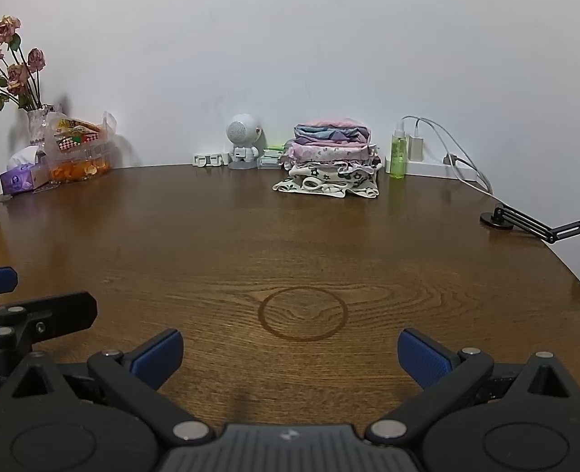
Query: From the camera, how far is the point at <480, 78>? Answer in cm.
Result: 65.4
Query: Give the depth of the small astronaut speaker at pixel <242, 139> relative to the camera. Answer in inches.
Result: 30.5
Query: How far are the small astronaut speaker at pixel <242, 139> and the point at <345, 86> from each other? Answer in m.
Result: 0.275
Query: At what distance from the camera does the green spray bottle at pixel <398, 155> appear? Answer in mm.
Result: 691
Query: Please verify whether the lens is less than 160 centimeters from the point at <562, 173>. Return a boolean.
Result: true
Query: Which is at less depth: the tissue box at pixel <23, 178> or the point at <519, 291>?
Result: point at <519, 291>
